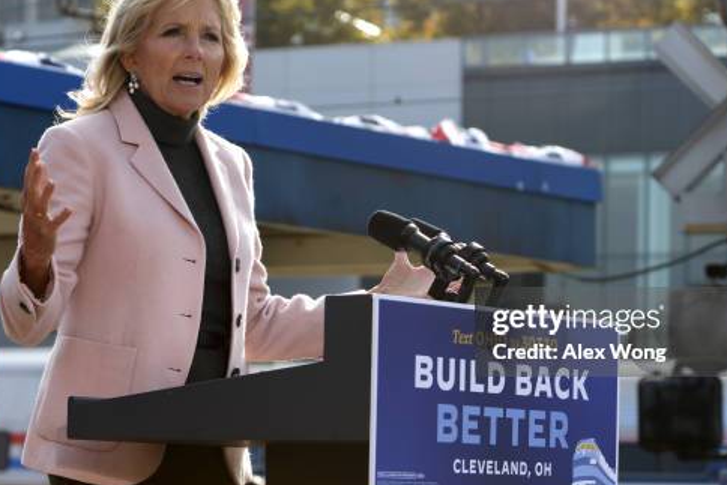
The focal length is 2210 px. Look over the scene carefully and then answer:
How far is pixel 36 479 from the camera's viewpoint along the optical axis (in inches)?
1246

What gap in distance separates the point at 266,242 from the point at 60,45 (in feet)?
157

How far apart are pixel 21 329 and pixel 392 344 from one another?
0.68 metres

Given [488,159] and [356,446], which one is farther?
[488,159]

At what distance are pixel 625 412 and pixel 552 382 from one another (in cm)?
2638

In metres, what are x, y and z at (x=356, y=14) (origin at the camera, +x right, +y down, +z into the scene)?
(-0.22, -7.26, 70.34)

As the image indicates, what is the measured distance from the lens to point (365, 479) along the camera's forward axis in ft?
11.8

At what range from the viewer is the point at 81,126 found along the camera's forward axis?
3.97 metres

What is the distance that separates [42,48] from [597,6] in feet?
64.4

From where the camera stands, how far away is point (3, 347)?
42981mm

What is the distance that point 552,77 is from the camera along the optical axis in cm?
4372

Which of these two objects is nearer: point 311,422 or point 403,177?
point 311,422

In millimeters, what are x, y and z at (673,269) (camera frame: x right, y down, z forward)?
(5905, 515, 42056)

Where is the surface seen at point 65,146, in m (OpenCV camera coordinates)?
(-0.52, -0.17, 3.90)

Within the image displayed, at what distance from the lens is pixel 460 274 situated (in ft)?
12.3

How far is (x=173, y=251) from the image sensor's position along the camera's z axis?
3837mm

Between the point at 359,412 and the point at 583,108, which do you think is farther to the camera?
the point at 583,108

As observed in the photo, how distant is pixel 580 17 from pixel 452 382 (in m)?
68.3

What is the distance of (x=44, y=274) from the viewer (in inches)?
144

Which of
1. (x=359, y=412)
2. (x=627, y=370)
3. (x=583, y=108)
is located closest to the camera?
(x=359, y=412)

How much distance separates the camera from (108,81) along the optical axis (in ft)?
13.3

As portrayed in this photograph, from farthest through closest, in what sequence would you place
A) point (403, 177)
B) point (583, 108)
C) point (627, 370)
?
1. point (583, 108)
2. point (403, 177)
3. point (627, 370)

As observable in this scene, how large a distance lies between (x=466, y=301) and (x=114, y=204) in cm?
64
